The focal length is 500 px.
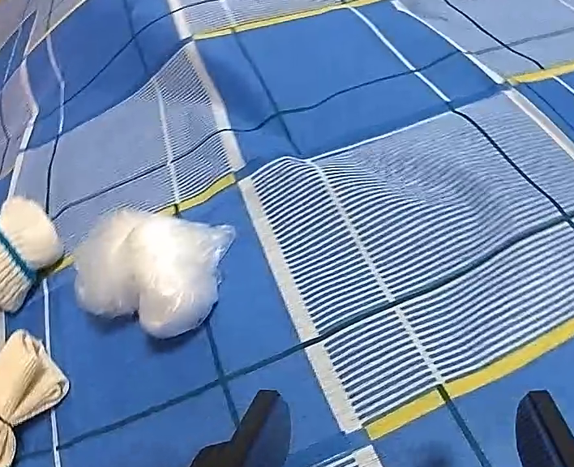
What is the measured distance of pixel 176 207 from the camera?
0.282m

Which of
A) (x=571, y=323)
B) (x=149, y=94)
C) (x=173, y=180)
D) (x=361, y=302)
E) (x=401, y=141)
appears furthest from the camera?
(x=149, y=94)

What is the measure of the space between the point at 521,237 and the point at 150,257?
0.167 metres

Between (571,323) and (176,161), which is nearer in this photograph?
(571,323)

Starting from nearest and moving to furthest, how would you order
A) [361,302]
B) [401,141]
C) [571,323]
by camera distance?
[571,323] → [361,302] → [401,141]

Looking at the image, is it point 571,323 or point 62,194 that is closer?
point 571,323

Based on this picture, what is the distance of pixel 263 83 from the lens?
32.9 cm

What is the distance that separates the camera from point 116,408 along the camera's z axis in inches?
8.30

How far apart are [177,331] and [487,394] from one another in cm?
13.1

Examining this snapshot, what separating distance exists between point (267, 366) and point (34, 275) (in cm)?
15.7

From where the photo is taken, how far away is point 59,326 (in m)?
0.252

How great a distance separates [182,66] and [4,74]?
0.294 m

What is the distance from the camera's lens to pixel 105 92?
396 millimetres

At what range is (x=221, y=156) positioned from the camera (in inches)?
11.59

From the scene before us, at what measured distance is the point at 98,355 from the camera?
0.762 ft

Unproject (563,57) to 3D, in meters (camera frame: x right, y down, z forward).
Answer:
(0.187, -0.129, 0.296)

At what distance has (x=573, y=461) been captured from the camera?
0.071 metres

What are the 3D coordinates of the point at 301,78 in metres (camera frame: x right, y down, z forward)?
(0.007, -0.105, 0.327)

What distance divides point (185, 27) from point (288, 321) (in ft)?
0.880

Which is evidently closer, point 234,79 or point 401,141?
point 401,141

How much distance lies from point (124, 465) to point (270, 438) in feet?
0.408

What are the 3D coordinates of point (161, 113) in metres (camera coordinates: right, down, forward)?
(-0.094, -0.086, 0.350)

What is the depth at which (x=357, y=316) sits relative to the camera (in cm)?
20.9
